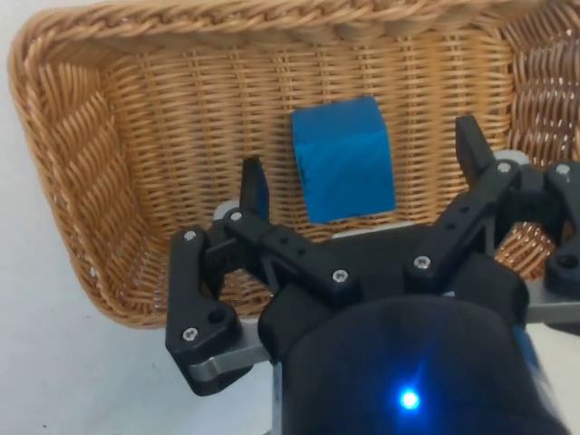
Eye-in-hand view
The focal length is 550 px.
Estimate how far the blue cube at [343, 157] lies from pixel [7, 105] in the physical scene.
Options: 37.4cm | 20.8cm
20.8cm

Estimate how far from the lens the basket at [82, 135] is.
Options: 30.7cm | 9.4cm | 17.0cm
30.7cm

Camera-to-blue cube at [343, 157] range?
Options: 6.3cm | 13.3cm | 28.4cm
28.4cm

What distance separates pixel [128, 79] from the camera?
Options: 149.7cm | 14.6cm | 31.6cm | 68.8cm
31.6cm

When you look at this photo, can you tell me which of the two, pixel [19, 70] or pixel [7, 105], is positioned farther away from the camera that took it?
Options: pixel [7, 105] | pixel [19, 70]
pixel [7, 105]

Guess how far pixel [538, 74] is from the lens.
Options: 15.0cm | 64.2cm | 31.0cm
31.0cm

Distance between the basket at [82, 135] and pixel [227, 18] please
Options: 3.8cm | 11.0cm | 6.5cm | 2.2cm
11.0cm

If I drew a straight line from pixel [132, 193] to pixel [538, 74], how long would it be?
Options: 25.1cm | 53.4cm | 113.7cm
25.1cm

